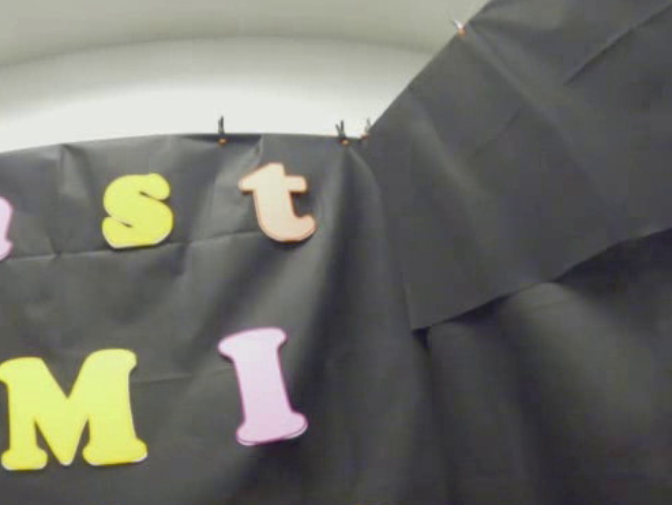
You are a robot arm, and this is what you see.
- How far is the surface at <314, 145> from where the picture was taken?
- The depth is 1.38m.
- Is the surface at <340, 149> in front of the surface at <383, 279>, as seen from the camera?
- nope
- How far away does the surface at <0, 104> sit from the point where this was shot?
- I'd estimate 1.31m.
